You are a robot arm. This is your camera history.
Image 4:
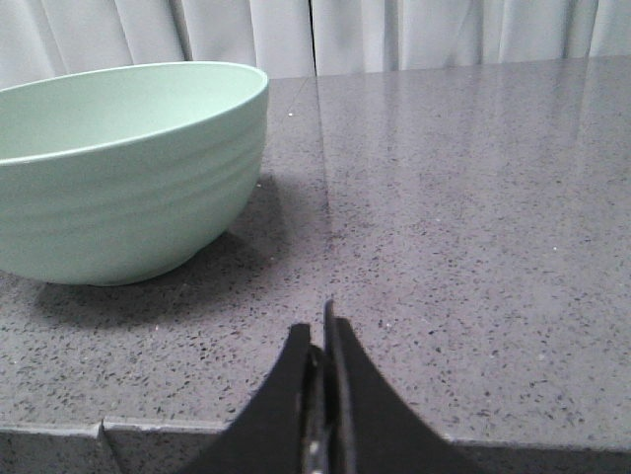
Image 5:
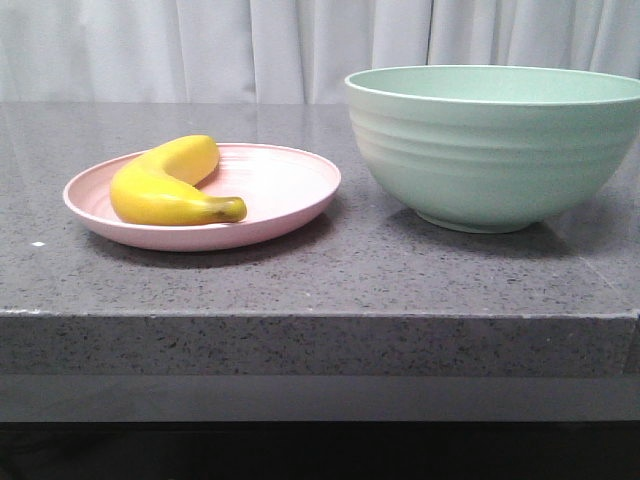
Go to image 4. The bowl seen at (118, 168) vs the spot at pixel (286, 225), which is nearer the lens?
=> The bowl seen at (118, 168)
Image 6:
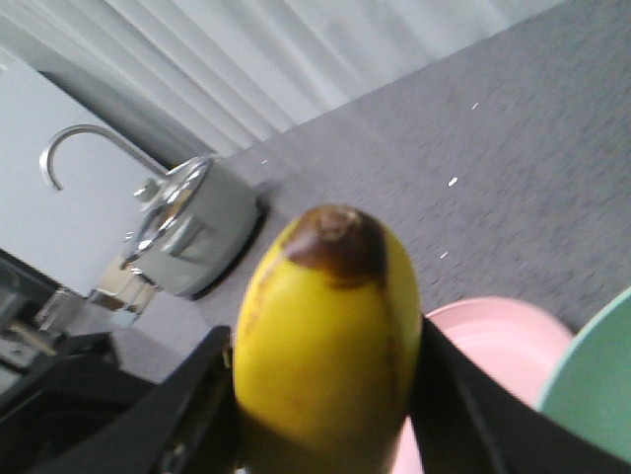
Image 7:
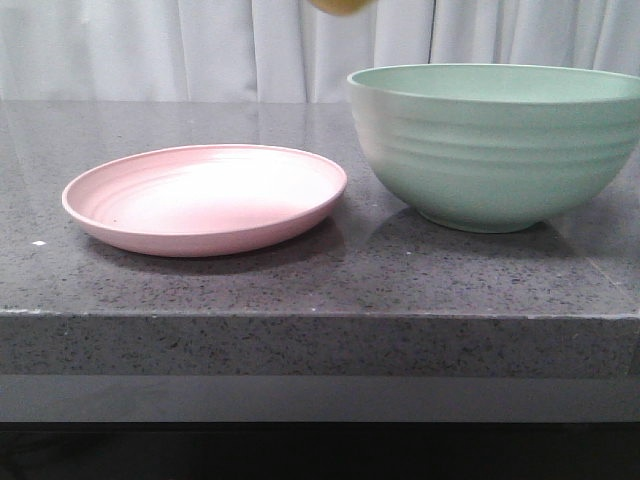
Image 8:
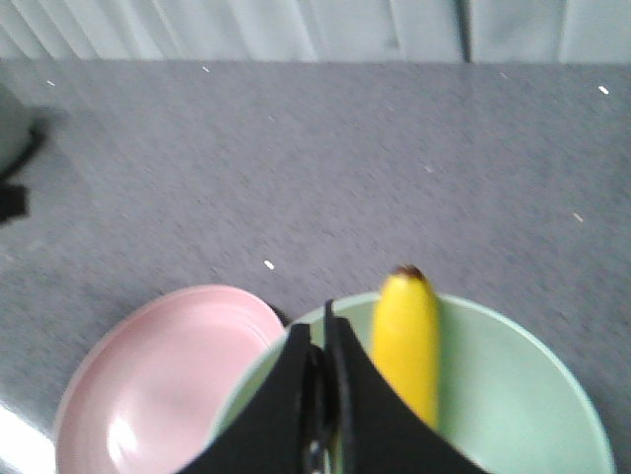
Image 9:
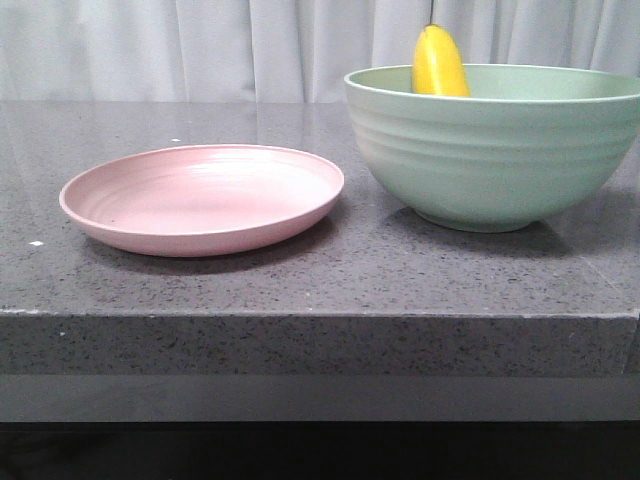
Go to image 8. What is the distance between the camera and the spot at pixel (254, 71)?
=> 77 cm
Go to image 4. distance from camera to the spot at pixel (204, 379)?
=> 21 cm
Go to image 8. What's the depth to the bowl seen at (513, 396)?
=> 29 cm
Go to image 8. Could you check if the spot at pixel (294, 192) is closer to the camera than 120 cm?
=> Yes
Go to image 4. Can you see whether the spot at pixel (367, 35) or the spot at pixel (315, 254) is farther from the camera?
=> The spot at pixel (367, 35)
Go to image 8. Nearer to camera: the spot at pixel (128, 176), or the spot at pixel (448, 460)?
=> The spot at pixel (448, 460)
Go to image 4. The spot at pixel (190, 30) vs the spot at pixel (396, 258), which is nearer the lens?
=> The spot at pixel (396, 258)
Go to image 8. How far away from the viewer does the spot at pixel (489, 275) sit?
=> 40 cm
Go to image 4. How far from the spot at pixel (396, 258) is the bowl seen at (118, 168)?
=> 16 cm
